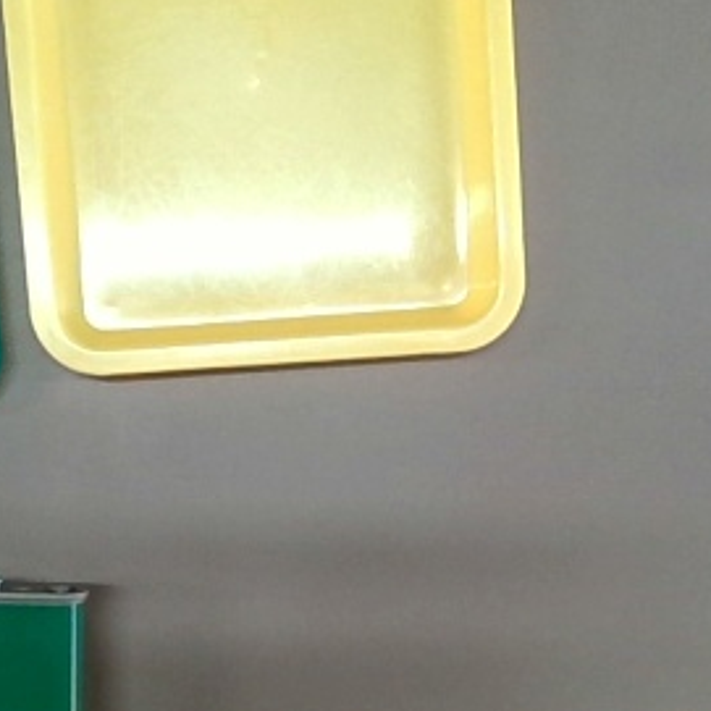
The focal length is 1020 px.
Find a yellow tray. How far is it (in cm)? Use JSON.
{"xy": [258, 17], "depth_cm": 55.2}
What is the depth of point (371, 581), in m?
0.582
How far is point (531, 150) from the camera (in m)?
0.564
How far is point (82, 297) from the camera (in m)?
0.563
